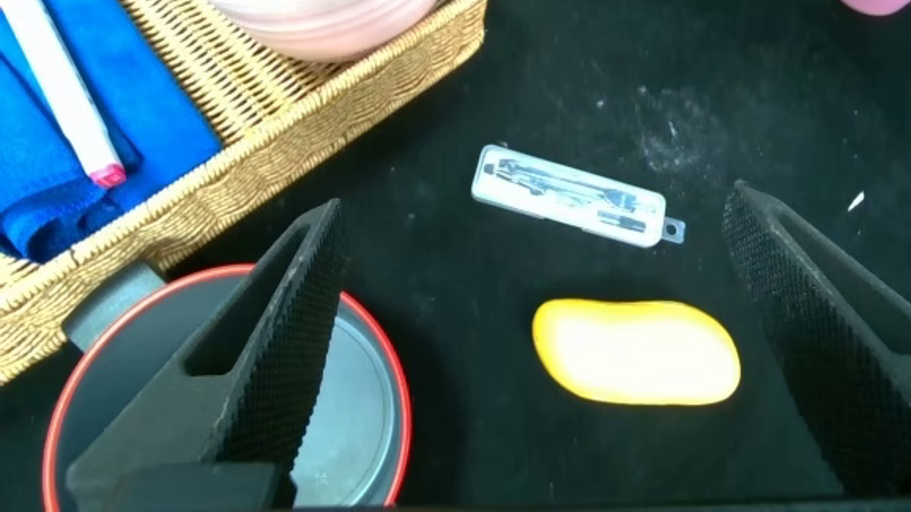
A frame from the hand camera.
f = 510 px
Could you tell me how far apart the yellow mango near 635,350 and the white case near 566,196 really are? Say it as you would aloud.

Eleven centimetres

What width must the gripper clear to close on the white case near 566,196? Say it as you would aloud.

Four centimetres

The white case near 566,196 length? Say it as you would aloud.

Fourteen centimetres

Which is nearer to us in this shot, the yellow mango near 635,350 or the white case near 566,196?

The yellow mango

